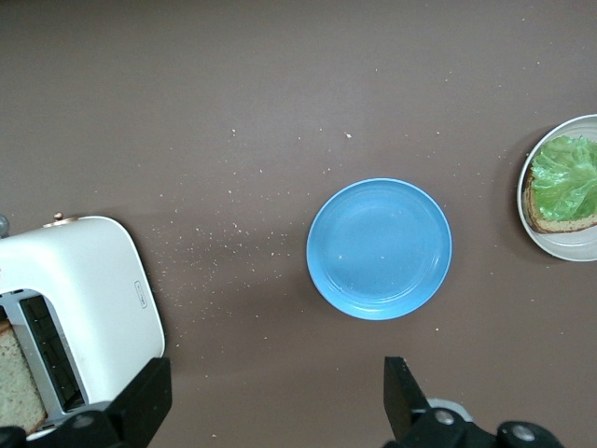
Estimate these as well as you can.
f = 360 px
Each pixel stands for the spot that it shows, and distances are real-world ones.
Q: How far off is pixel (402,434) from pixel (157,87)?
A: 49.2 centimetres
Q: Where along the depth axis is pixel (532,340), counting from the camera?
A: 54.3 centimetres
Q: What's the distance from my viewpoint to pixel (239,26)?
A: 46.5 centimetres
Q: From this vantage point, how far off is pixel (402,434)?
A: 11.7 centimetres
Q: What's the z-distance of pixel (451,104) from the camera?
A: 48.6 centimetres
Q: Which is farther away in this picture, pixel (80,308) or pixel (420,371)?
A: Pixel (420,371)
Q: Distance, pixel (451,104) to pixel (239,26)?
A: 30.0 centimetres
Q: the depth at pixel (157,87)?
A: 47.5 centimetres
